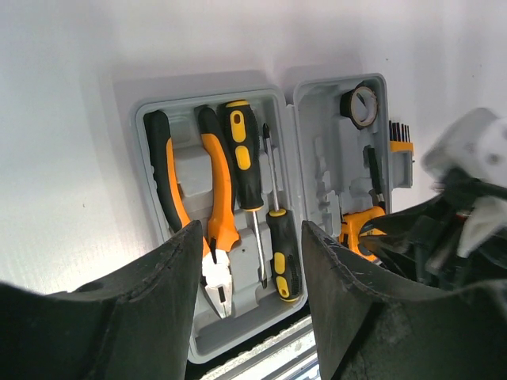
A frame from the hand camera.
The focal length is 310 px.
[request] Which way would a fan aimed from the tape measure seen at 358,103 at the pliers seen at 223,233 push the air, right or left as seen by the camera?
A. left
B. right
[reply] A.
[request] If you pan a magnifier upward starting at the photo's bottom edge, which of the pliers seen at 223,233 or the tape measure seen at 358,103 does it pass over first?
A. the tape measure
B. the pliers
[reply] B.
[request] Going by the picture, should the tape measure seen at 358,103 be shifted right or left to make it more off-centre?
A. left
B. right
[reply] B.
